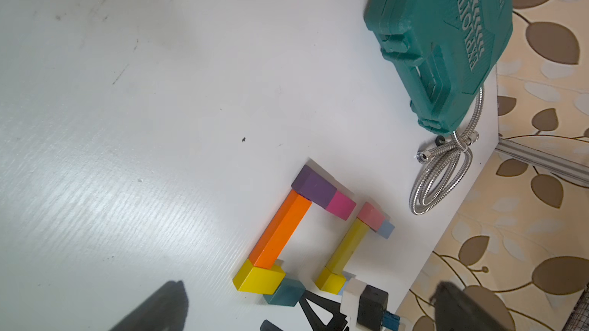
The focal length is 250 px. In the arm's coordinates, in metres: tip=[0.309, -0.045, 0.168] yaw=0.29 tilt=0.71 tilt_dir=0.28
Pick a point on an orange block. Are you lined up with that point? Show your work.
Orange block: pixel (294, 207)
Spot straight below the gripper: (182, 147)
Error right in the image ≈ 0.094 m
Error up in the image ≈ -0.096 m
Image right, in the arm's axes = (cos(yaw), sin(yaw)) = (cos(0.29), sin(0.29)) = (0.958, 0.286)
Image up, in the arm's axes = (-sin(yaw), cos(yaw)) = (-0.286, 0.958)
Move = error right * image right + error up * image up = 0.094 * (0.958, 0.286) + (-0.096) * (-0.286, 0.958) = (0.118, -0.065) m
Target = tip + move = (0.309, -0.045) + (0.118, -0.065) = (0.427, -0.110) m
Length of the move = sqrt(0.118^2 + (-0.065)^2) = 0.135 m
Lined up (within 0.02 m)? 0.135 >= 0.02, so no
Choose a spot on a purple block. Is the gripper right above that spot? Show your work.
Purple block: pixel (309, 184)
Spot straight below the gripper: (182, 147)
Error right in the image ≈ 0.115 m
Error up in the image ≈ -0.074 m
Image right, in the arm's axes = (cos(yaw), sin(yaw)) = (cos(0.29), sin(0.29)) = (0.958, 0.286)
Image up, in the arm's axes = (-sin(yaw), cos(yaw)) = (-0.286, 0.958)
Move = error right * image right + error up * image up = 0.115 * (0.958, 0.286) + (-0.074) * (-0.286, 0.958) = (0.131, -0.038) m
Target = tip + move = (0.309, -0.045) + (0.131, -0.038) = (0.440, -0.083) m
Length of the move = sqrt(0.131^2 + (-0.038)^2) = 0.136 m
Lined up (within 0.02 m)? 0.136 >= 0.02, so no
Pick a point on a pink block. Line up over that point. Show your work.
Pink block: pixel (342, 206)
Spot straight below the gripper: (182, 147)
Error right in the image ≈ 0.171 m
Error up in the image ≈ -0.131 m
Image right, in the arm's axes = (cos(yaw), sin(yaw)) = (cos(0.29), sin(0.29)) = (0.958, 0.286)
Image up, in the arm's axes = (-sin(yaw), cos(yaw)) = (-0.286, 0.958)
Move = error right * image right + error up * image up = 0.171 * (0.958, 0.286) + (-0.131) * (-0.286, 0.958) = (0.201, -0.077) m
Target = tip + move = (0.309, -0.045) + (0.201, -0.077) = (0.510, -0.122) m
Length of the move = sqrt(0.201^2 + (-0.077)^2) = 0.215 m
Lined up before the move (within 0.02 m)? 0.215 >= 0.02, so no
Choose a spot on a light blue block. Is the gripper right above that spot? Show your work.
Light blue block: pixel (385, 230)
Spot straight below the gripper: (182, 147)
Error right in the image ≈ 0.287 m
Error up in the image ≈ -0.241 m
Image right, in the arm's axes = (cos(yaw), sin(yaw)) = (cos(0.29), sin(0.29)) = (0.958, 0.286)
Image up, in the arm's axes = (-sin(yaw), cos(yaw)) = (-0.286, 0.958)
Move = error right * image right + error up * image up = 0.287 * (0.958, 0.286) + (-0.241) * (-0.286, 0.958) = (0.344, -0.149) m
Target = tip + move = (0.309, -0.045) + (0.344, -0.149) = (0.653, -0.194) m
Length of the move = sqrt(0.344^2 + (-0.149)^2) = 0.375 m
Lined up (within 0.02 m)? 0.375 >= 0.02, so no
